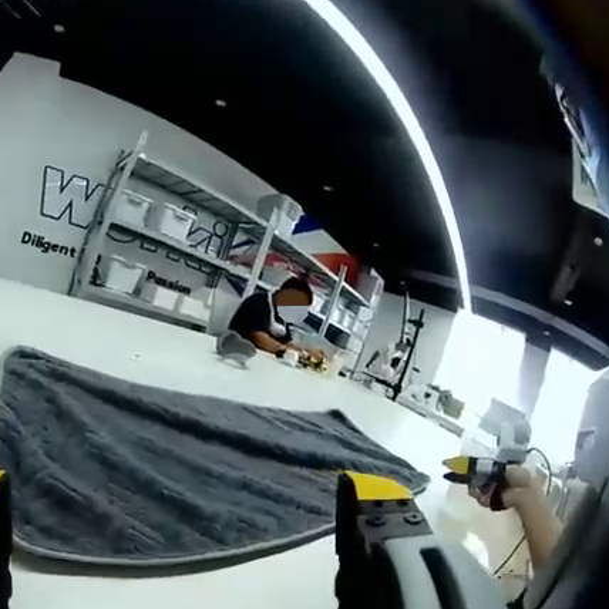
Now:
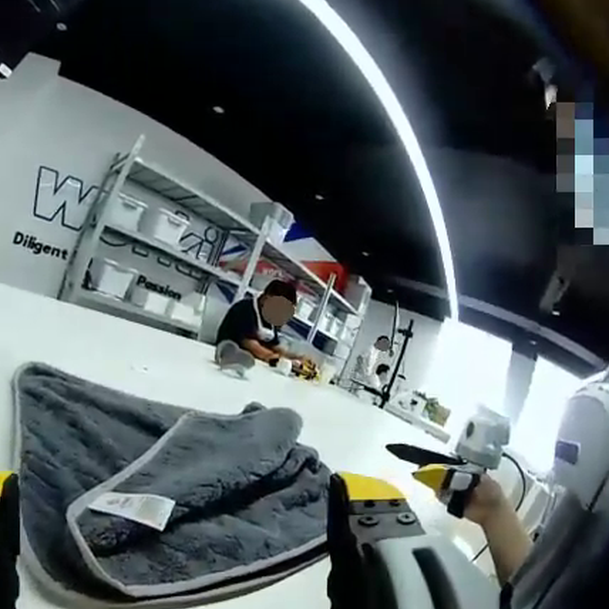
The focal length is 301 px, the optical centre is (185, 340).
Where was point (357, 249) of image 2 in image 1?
[368, 241]
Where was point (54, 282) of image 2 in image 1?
[64, 280]
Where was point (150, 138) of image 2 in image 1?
[153, 134]
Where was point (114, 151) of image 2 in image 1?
[118, 148]
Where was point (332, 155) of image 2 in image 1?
[337, 146]
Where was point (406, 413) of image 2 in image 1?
[419, 406]
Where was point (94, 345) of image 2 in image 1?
[91, 334]
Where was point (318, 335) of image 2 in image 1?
[330, 328]
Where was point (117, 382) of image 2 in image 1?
[107, 367]
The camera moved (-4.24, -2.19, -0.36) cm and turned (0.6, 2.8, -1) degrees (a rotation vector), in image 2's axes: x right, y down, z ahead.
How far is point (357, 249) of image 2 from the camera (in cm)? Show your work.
Same point in image 1: (368, 241)
Lens distortion: too large to triangulate
Estimated depth ≈ 396.9 cm
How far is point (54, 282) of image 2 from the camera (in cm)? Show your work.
Same point in image 1: (64, 280)
Lens distortion: too large to triangulate
Estimated depth ≈ 249.5 cm
